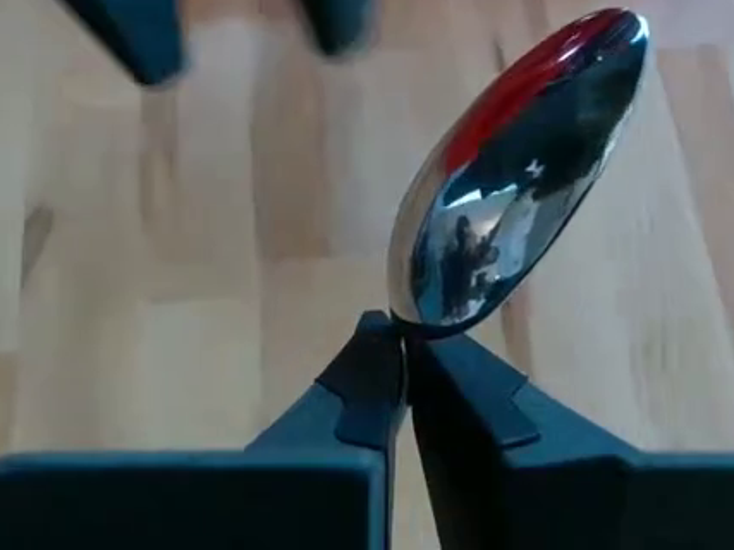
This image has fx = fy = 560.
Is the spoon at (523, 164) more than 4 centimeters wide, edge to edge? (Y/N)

N

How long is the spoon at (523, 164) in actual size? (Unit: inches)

2.2

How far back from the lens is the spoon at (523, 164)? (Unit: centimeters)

8.0

